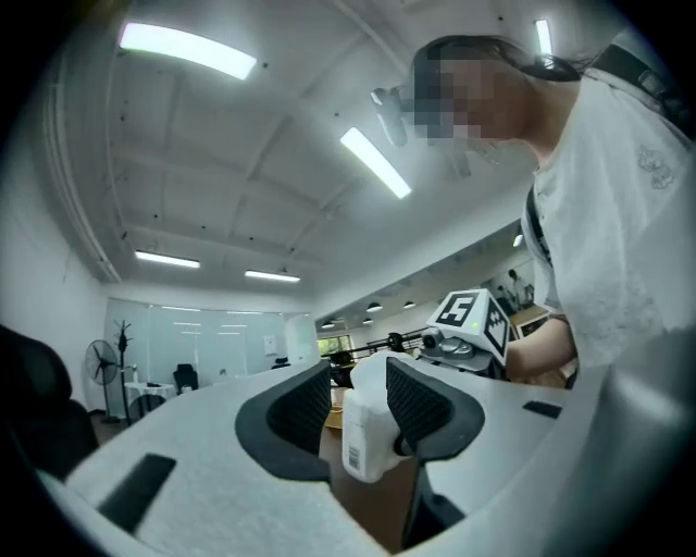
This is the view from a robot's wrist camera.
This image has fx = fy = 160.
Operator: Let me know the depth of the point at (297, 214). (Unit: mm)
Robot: The camera is 3121 mm from the point at (297, 214).
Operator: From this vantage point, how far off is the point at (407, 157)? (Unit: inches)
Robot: 94.6 in or so.
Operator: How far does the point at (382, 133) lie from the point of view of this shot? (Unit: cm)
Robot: The point at (382, 133) sits about 194.5 cm away.
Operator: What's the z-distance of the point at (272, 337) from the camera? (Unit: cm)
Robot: Maybe 378.5 cm.
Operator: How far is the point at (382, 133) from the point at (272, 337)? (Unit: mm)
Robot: About 4799 mm apart.
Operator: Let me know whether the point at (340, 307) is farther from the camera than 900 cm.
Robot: No.
